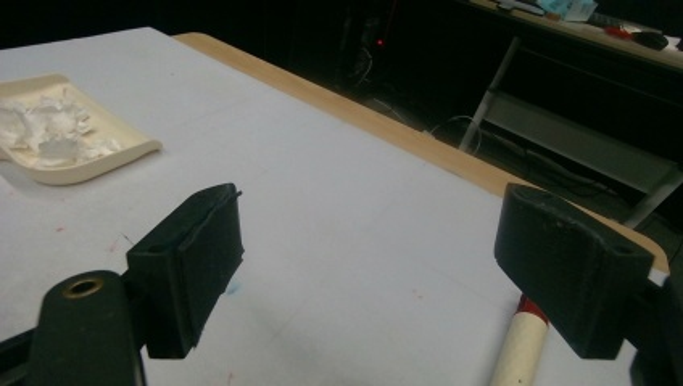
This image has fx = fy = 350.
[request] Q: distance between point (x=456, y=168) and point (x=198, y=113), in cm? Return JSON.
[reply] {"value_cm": 32.5}
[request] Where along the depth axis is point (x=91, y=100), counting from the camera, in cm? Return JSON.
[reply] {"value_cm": 38.5}
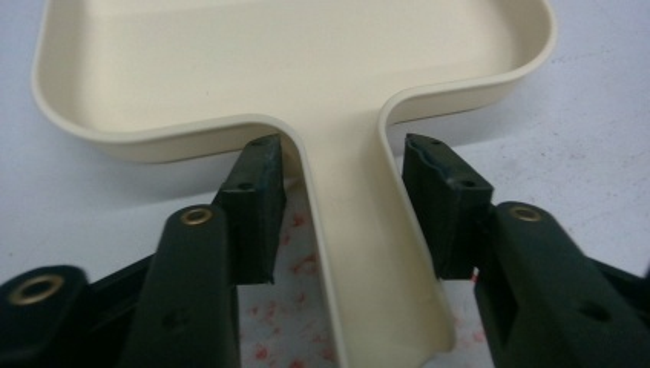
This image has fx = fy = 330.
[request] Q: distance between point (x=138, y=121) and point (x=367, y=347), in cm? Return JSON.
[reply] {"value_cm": 9.9}
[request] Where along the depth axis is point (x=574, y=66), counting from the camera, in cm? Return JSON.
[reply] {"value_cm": 13.1}
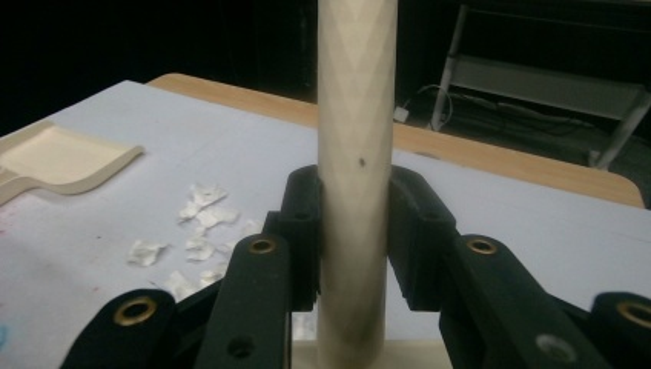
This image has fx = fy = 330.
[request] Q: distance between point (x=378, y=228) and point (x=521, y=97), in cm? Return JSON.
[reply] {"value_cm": 168.9}
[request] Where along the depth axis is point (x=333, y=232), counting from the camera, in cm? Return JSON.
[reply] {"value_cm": 9.4}
